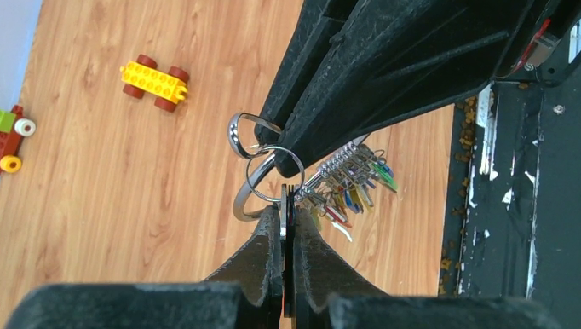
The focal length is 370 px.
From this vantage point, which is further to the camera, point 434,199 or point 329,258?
point 434,199

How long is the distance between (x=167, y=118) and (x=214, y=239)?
191mm

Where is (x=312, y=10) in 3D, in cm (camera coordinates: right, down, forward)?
(0.6, -4.3, 10.3)

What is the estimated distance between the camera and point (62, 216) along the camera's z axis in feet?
1.857

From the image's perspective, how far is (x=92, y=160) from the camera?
22.32 inches

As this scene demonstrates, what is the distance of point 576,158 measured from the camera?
1.207 feet

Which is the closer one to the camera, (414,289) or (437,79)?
(437,79)

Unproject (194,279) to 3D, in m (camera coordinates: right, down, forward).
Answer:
(-0.125, 0.150, 0.478)

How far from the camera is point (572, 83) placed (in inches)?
14.97

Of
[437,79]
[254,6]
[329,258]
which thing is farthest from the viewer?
[254,6]

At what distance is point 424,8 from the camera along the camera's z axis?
0.277ft

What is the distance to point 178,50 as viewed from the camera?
552mm

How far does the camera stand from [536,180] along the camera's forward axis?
37.5 centimetres

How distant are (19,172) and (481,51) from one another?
2.353 feet

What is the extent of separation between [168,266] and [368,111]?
44.7 centimetres

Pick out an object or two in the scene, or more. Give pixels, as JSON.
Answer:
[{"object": "keyring", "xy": [263, 173]}]

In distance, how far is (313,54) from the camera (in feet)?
0.346

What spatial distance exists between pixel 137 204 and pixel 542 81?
52.6cm
